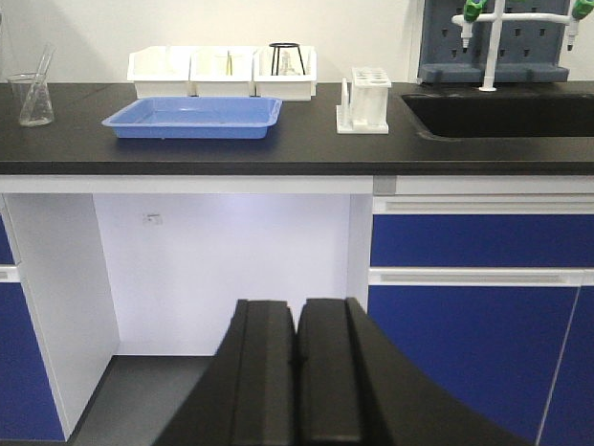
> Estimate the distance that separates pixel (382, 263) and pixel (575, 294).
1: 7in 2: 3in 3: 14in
3: 14in
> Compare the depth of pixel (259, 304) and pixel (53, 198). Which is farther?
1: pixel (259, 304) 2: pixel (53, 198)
2: pixel (53, 198)
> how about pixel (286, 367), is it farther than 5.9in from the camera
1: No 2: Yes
1: No
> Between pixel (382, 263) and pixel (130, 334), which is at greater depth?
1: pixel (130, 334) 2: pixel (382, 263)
1: pixel (130, 334)
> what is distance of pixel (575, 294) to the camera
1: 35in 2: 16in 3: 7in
1: 35in
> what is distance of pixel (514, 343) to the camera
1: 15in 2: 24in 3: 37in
3: 37in
